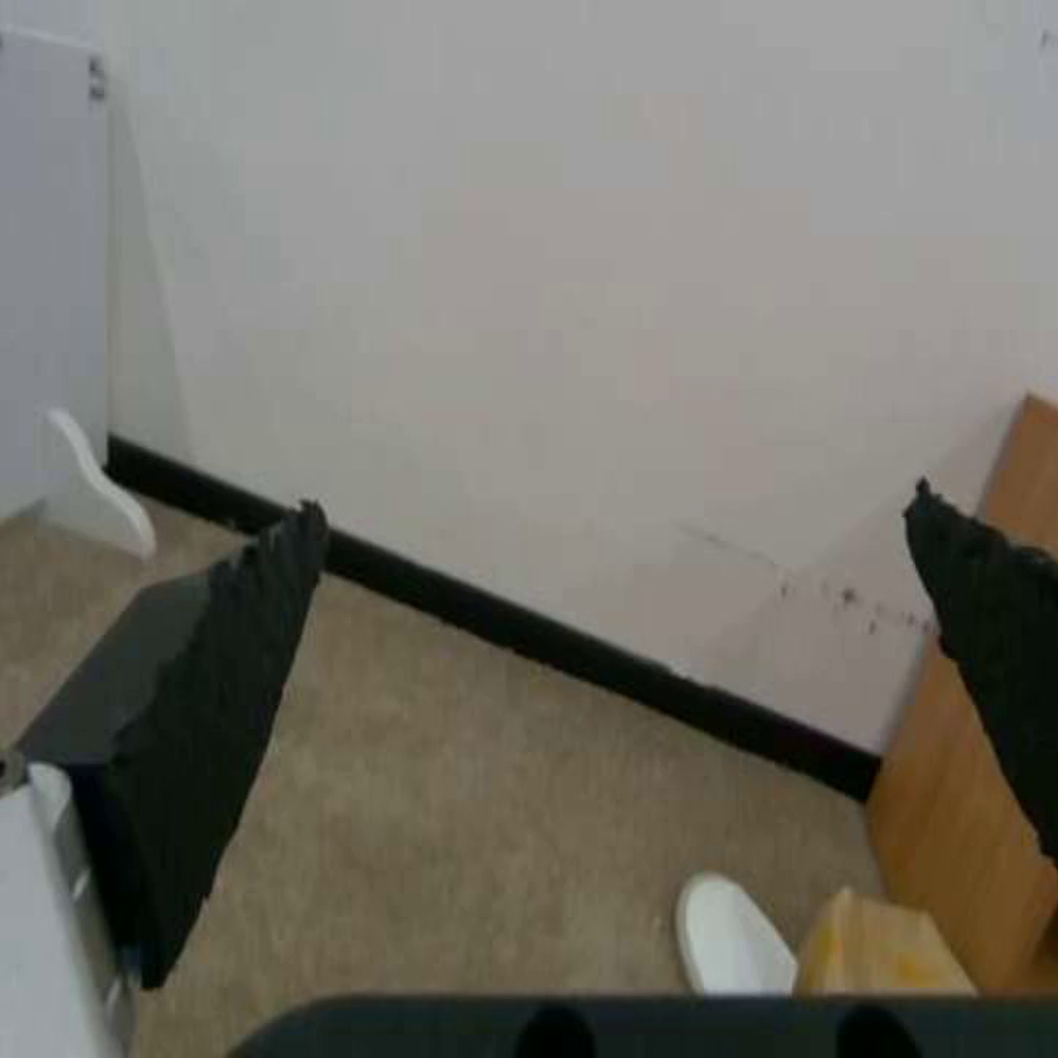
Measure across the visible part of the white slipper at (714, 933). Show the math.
Real size ≈ 9.5 cm
Edges: (678, 933), (778, 933)
Apparent size = 778 - 678 = 100 px
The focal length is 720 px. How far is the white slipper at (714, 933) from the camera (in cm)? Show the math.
Distance = focal length * real size / apparent size = 720 * 9.5 / 100 = 68.4 cm
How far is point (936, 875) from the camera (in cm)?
74.5
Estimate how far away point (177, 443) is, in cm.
95.7
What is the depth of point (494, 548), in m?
0.93
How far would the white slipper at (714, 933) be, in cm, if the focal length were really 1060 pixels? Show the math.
Distance = focal length * real size / apparent size = 1060 * 9.5 / 100 = 100.7 cm
